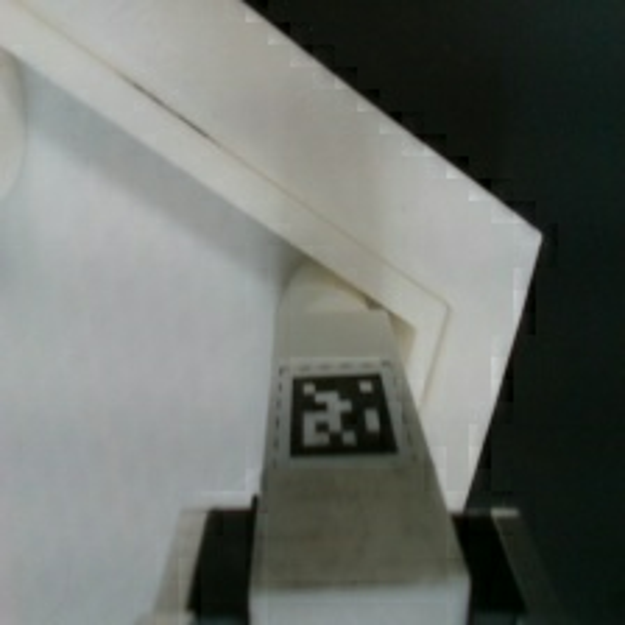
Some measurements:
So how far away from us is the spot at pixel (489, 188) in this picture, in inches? Roughly 5.9 in.
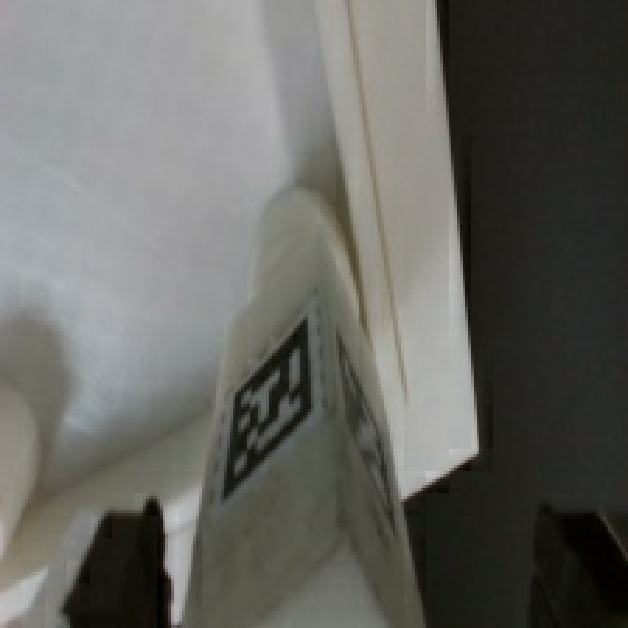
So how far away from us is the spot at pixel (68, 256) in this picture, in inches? Roughly 5.8 in.
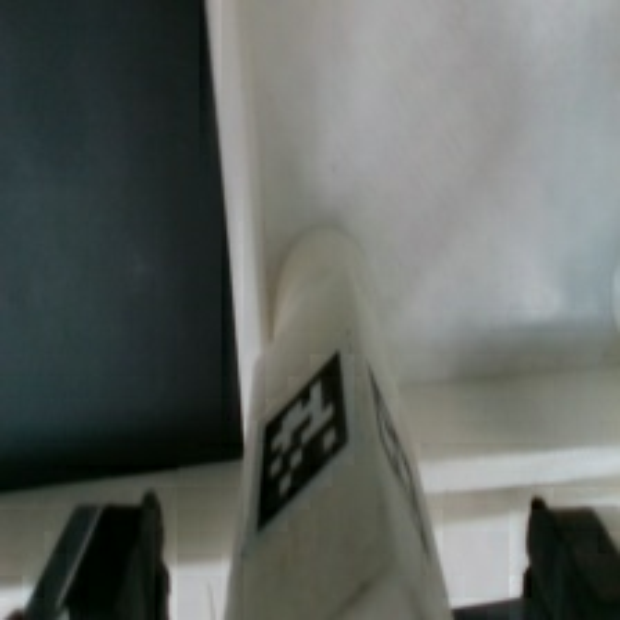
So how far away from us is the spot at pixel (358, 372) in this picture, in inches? Roughly 3.6 in.
